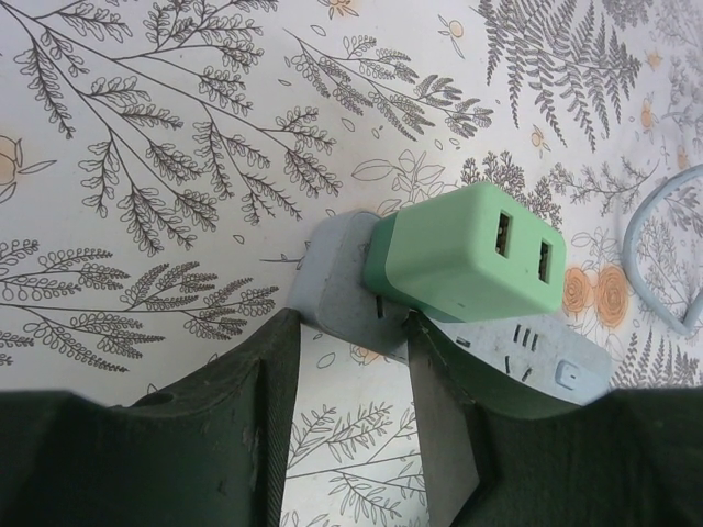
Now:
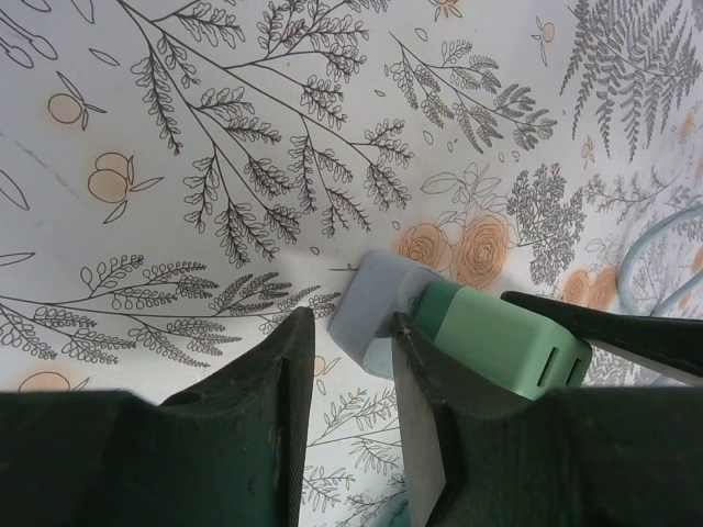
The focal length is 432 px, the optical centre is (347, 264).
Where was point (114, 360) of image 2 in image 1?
[7, 360]
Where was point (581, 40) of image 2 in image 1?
[495, 35]
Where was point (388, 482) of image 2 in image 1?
out of view
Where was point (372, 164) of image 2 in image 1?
[290, 150]
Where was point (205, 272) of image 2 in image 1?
[113, 261]
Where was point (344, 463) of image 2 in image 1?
[325, 508]
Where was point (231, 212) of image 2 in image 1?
[135, 197]
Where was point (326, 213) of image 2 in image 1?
[246, 199]
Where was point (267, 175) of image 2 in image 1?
[172, 159]
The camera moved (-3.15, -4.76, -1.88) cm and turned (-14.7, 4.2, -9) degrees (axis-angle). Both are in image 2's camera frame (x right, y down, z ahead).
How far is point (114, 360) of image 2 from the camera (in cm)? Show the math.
Same point in image 1: (7, 360)
Lens distortion: small
Corrected for the turn = (7, 360) rotated by (14.7, -4.2, 9) degrees = (-47, 191)
Shift in y = 191 - 360 = -169 px
Pixels from centre = 191 - 264 = -73 px
Depth = (focal length * move down - pixels from centre * move ahead) / shift = (432 * (-4.76) - (-73) * (-1.88)) / (-169) = (-2056.32 - 137.24) / (-169) = -2193.56 / (-169) = 13.0 cm
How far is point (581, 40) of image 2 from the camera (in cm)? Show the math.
Same point in image 1: (495, 35)
Lens distortion: small
Corrected for the turn = (495, 35) rotated by (14.7, -4.2, 9) degrees = (533, -93)
Shift in y = -93 - 40 = -133 px
Pixels from centre = -93 - 264 = -357 px
Depth = (focal length * move down - pixels from centre * move ahead) / shift = (432 * (-4.76) - (-357) * (-1.88)) / (-133) = (-2056.32 - 671.16) / (-133) = -2727.48 / (-133) = 20.5 cm
